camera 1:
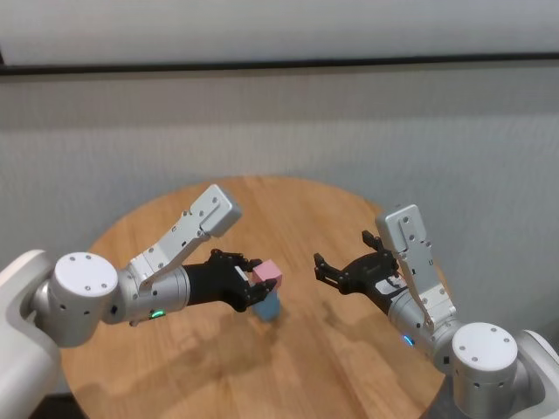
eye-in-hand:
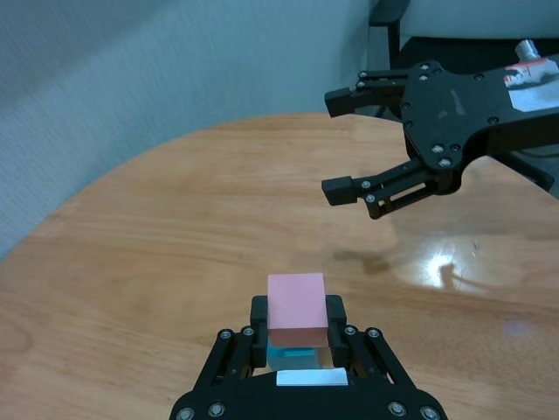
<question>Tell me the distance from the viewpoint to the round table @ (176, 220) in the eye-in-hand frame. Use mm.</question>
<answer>368</answer>
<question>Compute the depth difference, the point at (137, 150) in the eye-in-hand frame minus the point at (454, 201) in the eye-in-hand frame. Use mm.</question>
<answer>184</answer>
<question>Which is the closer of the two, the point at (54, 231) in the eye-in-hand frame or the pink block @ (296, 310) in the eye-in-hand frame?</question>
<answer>pink block @ (296, 310) in the eye-in-hand frame</answer>
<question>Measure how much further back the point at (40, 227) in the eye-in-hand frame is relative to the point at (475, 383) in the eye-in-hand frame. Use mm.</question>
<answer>178</answer>
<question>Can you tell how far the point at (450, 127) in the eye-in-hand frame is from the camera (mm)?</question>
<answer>188</answer>
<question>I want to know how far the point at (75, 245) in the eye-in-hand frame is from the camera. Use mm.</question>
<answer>371</answer>
